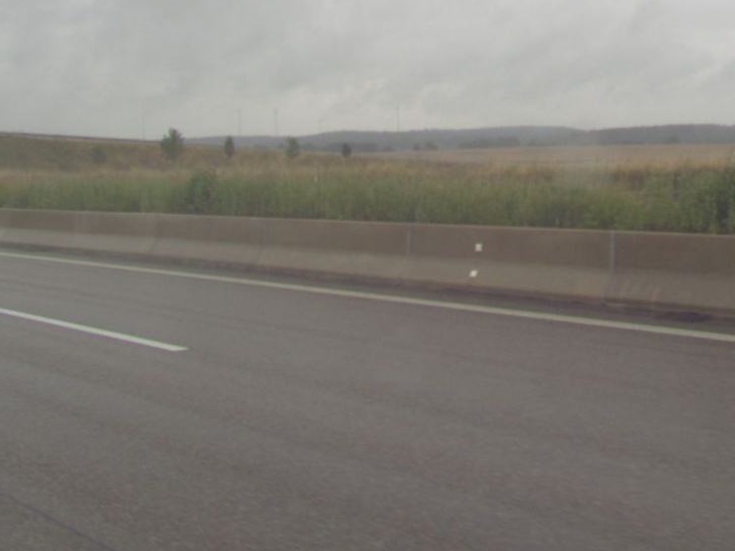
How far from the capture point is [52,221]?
22.8 metres

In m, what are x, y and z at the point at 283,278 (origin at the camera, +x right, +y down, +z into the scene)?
(-1.27, 0.03, 15.87)

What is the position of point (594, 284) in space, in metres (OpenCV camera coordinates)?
(2.66, 0.12, 11.49)

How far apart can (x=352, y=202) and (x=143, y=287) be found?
10.7 feet

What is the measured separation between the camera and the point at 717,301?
10.2m

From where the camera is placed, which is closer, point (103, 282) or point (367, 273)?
point (367, 273)

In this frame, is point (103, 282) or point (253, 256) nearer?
point (103, 282)

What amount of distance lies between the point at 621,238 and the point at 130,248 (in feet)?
37.5

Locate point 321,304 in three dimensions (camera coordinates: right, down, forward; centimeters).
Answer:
(-52, 34, 1228)

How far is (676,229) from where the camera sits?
11.1 m

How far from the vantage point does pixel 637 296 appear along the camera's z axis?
35.8 ft

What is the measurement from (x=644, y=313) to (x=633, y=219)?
1.27m

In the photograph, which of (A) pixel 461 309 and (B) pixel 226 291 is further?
(B) pixel 226 291

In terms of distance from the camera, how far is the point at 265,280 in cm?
1473

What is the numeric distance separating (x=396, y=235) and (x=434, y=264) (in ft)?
2.85

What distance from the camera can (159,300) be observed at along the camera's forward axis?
41.3 feet

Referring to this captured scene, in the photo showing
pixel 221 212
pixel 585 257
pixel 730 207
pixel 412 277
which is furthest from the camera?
pixel 221 212

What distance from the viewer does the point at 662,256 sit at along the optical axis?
427 inches

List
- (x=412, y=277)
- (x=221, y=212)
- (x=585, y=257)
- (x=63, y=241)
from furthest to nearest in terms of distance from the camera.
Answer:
(x=63, y=241), (x=221, y=212), (x=412, y=277), (x=585, y=257)

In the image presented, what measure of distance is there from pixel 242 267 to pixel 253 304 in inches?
181

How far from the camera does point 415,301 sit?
13.6 metres

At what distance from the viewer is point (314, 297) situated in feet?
43.1

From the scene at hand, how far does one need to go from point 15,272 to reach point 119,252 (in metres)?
2.53
